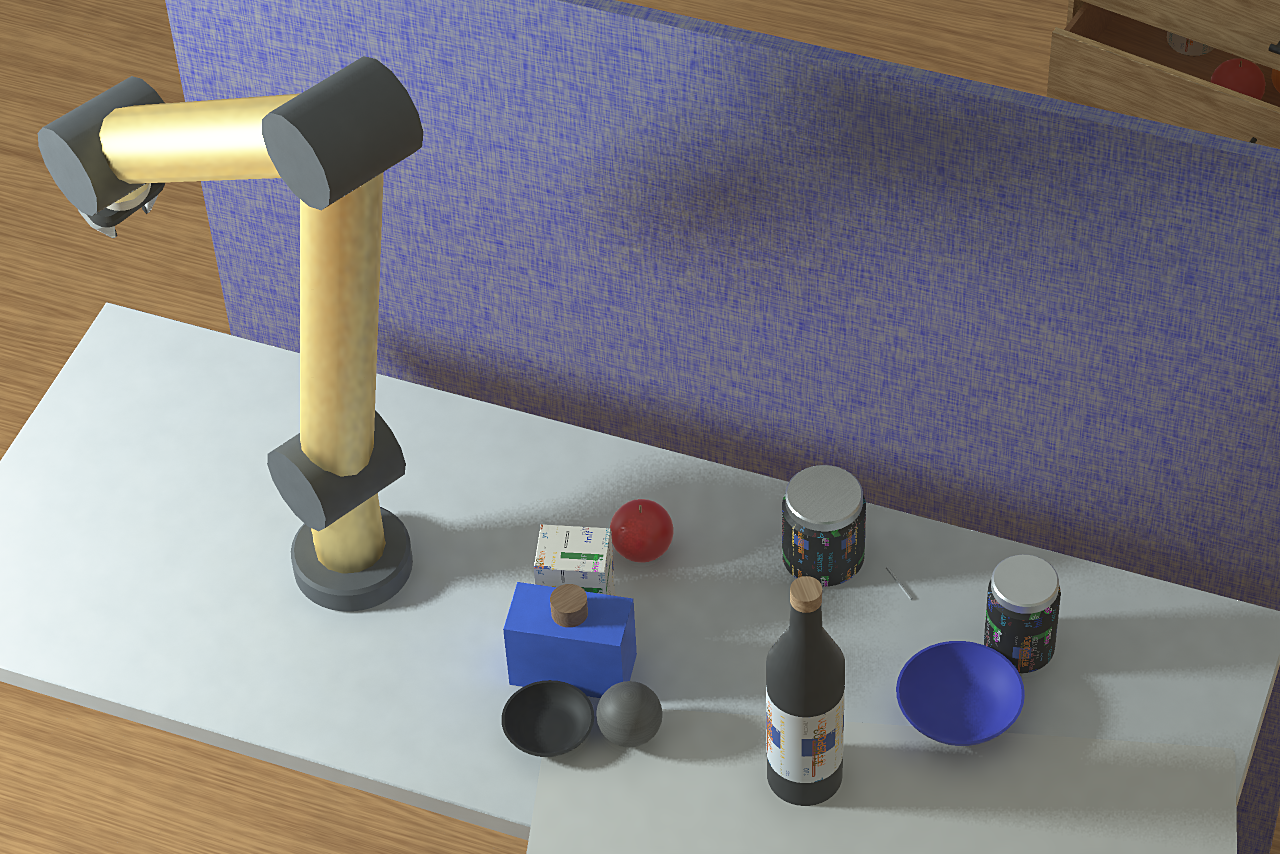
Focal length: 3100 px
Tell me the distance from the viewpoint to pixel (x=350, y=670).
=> 322 cm.
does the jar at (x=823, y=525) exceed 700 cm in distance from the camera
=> No.
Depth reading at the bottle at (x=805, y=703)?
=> 296 cm.
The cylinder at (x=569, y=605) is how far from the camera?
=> 312 cm.
